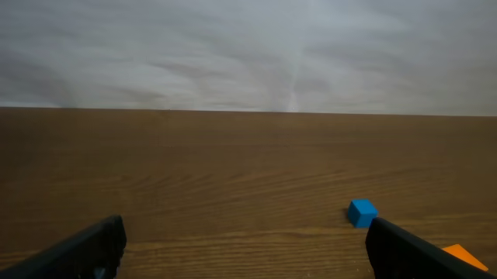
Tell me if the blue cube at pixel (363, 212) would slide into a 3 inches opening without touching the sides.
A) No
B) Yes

B

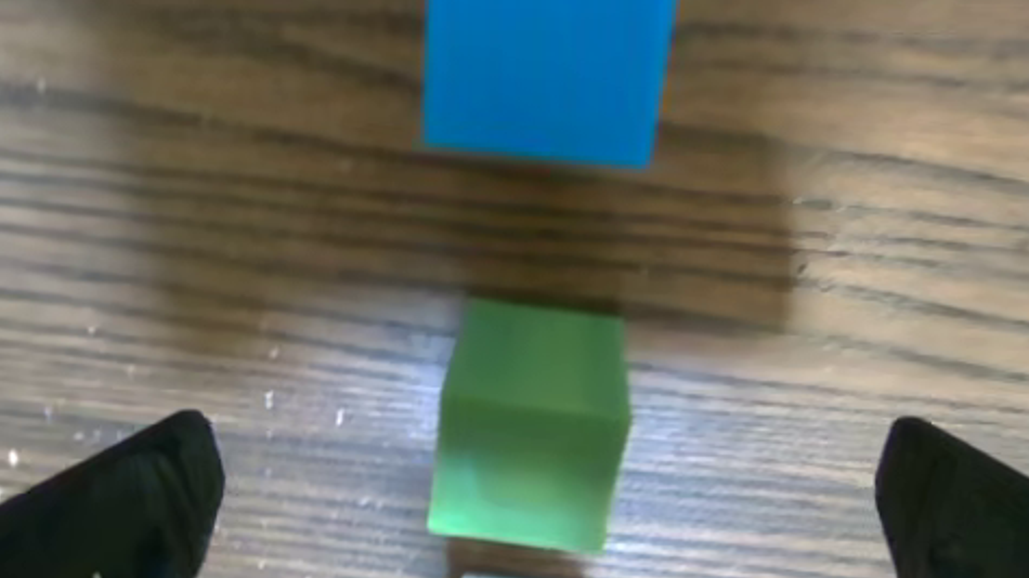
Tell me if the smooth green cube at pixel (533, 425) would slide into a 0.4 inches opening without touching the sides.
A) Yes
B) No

B

